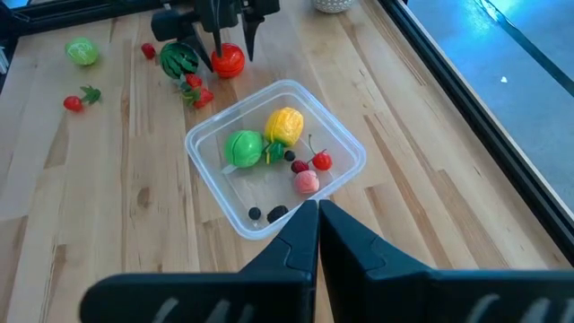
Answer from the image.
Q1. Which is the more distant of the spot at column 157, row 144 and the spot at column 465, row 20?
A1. When the spot at column 157, row 144 and the spot at column 465, row 20 are compared by camera distance, the farther is the spot at column 465, row 20.

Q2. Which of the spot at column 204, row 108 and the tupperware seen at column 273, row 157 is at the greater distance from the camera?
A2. Comparing how far the spot at column 204, row 108 and the tupperware seen at column 273, row 157 are from the camera, the farther is the spot at column 204, row 108.

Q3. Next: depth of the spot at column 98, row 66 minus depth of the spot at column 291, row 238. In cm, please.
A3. With the spot at column 291, row 238 set to zero depth, the spot at column 98, row 66 sits at 44 cm.

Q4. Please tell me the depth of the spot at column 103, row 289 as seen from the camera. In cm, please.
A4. The z-distance from the camera to the spot at column 103, row 289 is 4 cm.

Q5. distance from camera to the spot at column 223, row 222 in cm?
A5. Along the camera's viewing axis, the spot at column 223, row 222 is 37 cm out.

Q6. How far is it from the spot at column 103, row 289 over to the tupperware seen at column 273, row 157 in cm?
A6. Straight-line distance, the spot at column 103, row 289 to the tupperware seen at column 273, row 157: 36 cm.

